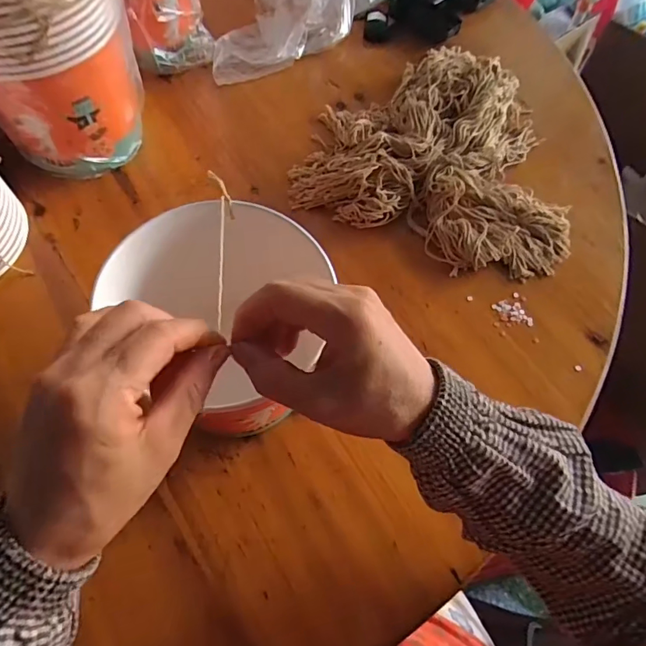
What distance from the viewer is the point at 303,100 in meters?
0.608

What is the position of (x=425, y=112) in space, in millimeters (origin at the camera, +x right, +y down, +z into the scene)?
(119, -243, 530)

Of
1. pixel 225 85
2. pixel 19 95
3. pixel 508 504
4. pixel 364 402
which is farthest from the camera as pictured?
pixel 225 85

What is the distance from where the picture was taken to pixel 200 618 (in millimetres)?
341

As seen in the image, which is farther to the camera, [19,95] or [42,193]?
[42,193]

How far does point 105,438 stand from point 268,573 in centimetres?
22.9

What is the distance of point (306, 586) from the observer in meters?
0.351

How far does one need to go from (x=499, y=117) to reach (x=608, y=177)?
156 mm

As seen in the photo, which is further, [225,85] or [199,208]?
[225,85]

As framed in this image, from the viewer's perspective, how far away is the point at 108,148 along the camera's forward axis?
1.695 ft

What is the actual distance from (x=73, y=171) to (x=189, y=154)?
0.132 m

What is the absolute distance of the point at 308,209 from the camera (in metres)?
0.523

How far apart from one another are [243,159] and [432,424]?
17.13 inches

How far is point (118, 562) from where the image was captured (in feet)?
1.164

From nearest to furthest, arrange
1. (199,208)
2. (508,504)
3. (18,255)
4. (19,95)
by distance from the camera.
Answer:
1. (508,504)
2. (199,208)
3. (19,95)
4. (18,255)

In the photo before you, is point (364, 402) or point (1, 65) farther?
point (1, 65)

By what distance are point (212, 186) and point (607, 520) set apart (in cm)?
48.1

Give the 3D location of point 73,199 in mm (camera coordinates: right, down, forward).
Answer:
(-280, -138, 514)

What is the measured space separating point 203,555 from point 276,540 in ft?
0.189

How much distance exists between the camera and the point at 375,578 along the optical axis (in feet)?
1.158

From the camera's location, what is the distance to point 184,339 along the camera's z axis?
0.695ft

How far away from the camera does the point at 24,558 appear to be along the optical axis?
0.183 meters

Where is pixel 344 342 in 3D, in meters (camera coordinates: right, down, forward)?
(0.010, 0.009, 0.215)
